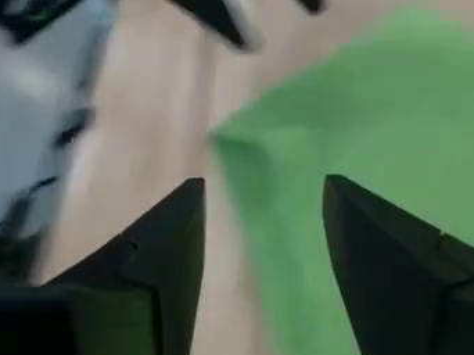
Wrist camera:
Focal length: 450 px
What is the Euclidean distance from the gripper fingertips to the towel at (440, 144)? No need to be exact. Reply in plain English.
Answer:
The gap between the jaw tips and the towel at (440, 144) is about 154 mm.
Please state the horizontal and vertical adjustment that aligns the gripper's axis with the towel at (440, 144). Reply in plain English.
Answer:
Aligning the claw with the towel at (440, 144) in gripper coordinates takes 101 mm right and 36 mm down.
